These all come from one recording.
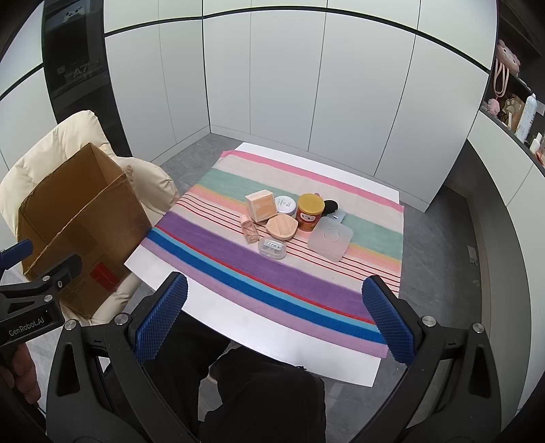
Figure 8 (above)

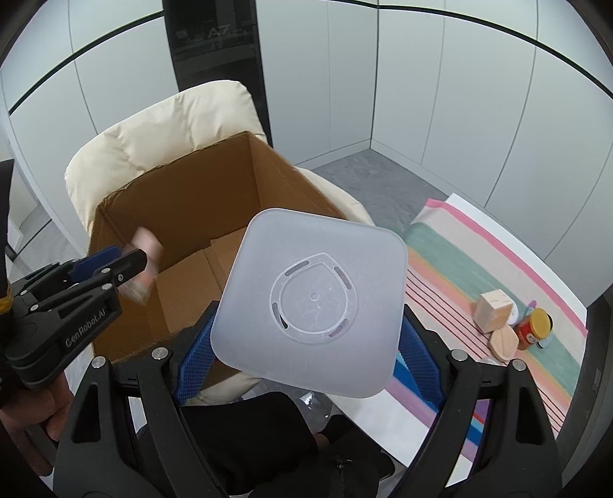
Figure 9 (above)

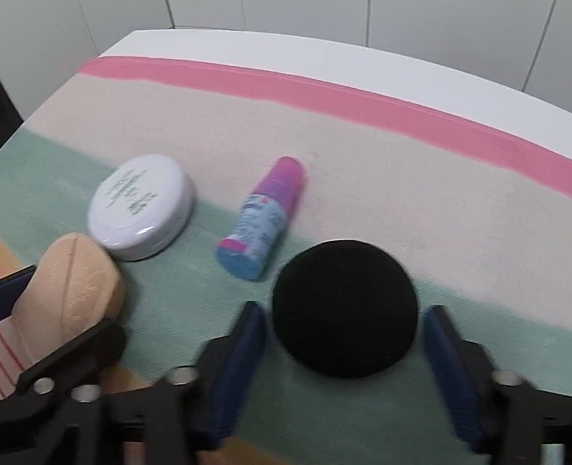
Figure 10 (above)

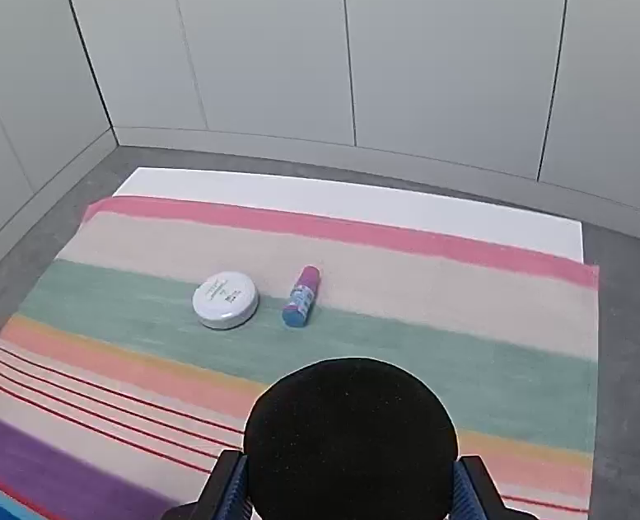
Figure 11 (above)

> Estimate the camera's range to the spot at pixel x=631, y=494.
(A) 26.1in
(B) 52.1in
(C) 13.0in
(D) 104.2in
A
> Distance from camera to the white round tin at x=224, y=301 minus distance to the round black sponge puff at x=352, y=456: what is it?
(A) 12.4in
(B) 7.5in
A
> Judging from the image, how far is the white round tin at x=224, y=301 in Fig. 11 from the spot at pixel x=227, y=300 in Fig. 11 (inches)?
0.1in
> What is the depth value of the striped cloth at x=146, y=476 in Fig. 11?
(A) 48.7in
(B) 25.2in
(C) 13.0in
C
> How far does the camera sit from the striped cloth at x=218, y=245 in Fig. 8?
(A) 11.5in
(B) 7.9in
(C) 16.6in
C
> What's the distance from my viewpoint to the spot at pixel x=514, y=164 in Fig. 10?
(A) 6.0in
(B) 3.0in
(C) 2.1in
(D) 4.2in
A
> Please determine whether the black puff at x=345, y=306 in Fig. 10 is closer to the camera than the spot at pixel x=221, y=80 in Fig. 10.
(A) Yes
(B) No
A
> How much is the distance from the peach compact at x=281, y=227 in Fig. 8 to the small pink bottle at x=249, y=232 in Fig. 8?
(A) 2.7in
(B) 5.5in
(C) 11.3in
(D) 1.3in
A
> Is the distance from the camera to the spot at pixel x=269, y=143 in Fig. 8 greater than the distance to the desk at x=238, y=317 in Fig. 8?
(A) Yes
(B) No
A
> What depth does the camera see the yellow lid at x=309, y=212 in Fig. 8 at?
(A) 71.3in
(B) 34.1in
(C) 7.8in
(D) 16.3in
D
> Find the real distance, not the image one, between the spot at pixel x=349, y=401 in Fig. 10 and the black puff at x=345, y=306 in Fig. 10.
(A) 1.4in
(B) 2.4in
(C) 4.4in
A
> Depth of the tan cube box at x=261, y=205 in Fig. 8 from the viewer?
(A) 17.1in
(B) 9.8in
A
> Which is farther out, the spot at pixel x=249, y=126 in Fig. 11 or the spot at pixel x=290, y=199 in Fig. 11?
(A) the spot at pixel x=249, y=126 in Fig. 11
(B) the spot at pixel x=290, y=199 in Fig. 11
A
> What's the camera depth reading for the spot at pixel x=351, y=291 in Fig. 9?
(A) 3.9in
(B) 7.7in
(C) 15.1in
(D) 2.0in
A
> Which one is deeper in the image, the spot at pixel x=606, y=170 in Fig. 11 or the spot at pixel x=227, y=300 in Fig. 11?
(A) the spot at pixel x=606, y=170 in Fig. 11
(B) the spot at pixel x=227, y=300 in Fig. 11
A
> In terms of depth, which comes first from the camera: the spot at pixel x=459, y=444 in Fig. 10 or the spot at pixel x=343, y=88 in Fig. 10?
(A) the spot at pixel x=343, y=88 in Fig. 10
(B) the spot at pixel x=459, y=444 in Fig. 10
B
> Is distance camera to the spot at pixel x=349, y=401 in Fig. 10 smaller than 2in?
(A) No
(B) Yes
A
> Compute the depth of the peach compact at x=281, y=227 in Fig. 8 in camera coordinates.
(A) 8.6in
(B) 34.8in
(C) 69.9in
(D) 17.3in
D
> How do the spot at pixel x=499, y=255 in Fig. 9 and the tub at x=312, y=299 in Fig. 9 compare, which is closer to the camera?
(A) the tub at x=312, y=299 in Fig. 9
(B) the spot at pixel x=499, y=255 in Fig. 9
A
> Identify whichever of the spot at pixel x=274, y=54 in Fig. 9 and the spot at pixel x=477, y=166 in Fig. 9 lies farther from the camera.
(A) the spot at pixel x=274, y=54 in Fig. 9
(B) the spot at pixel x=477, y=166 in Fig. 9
B
